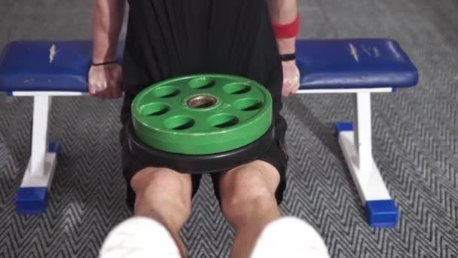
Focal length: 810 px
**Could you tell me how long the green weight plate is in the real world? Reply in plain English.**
It measures roughly 0.9 ft.

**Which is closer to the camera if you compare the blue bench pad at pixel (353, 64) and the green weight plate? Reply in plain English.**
Going with the green weight plate.

